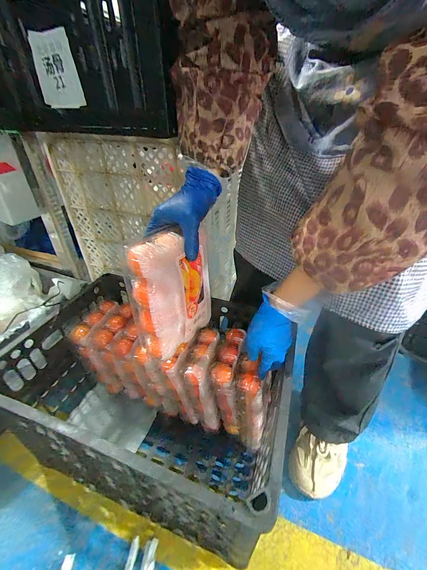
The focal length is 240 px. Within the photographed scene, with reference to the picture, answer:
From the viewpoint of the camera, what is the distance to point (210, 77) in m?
0.280

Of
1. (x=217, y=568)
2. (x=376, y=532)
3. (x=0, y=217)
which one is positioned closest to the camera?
(x=217, y=568)

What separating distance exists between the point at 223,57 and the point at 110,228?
458 millimetres

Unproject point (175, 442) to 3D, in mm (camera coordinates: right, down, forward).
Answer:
(-84, 351, 541)

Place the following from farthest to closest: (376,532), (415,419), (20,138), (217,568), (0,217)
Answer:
(0,217) → (415,419) → (20,138) → (376,532) → (217,568)

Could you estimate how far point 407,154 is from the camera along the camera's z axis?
184mm

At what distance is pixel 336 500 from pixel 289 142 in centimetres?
67.7

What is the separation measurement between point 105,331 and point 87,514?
13.05 inches

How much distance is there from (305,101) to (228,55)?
16.7 centimetres

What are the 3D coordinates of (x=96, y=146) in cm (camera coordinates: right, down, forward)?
(-24.5, -29.2, 51.0)

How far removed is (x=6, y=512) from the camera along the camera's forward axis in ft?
1.469

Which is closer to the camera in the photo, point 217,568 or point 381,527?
point 217,568

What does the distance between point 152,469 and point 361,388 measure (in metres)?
0.351

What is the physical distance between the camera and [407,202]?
0.675 ft

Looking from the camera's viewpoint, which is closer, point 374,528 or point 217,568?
point 217,568

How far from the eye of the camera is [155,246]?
29.0 centimetres

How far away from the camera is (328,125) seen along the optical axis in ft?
1.225

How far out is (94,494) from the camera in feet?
1.551

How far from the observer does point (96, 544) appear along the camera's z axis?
0.418 meters

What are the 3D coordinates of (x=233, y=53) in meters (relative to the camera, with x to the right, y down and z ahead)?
(0.023, -0.268, 0.280)

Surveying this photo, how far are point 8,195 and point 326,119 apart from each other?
818mm

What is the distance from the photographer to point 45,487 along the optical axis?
483mm

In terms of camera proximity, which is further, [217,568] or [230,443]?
[230,443]
